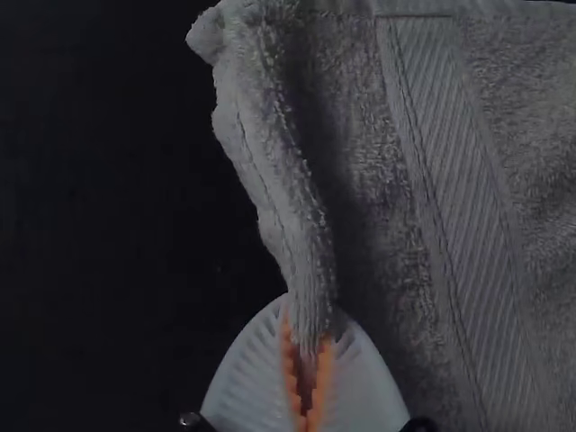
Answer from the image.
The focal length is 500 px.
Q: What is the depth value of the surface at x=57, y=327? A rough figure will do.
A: 12 cm
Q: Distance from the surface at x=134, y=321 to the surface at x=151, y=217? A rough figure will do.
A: 3 cm
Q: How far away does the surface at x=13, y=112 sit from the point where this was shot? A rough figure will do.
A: 13 cm
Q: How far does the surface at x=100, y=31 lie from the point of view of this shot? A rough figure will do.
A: 13 cm
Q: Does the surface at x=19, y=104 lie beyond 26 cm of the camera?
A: nope
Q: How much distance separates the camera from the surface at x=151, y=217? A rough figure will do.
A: 12 cm
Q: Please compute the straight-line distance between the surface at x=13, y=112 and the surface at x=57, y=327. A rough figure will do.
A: 7 cm
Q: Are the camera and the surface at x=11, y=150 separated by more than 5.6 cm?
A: yep
